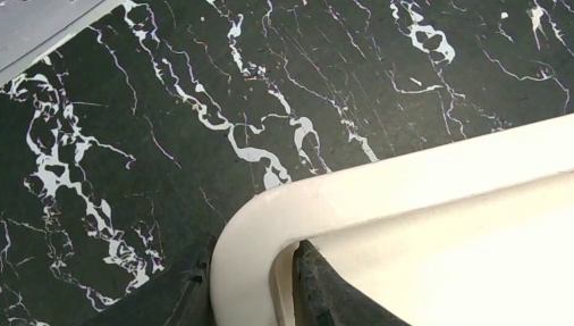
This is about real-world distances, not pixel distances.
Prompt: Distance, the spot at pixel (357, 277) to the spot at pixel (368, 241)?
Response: 1.1 centimeters.

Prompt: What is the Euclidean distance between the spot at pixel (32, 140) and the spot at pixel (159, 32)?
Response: 14.1 centimeters.

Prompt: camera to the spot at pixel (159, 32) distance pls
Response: 41.5 centimeters.

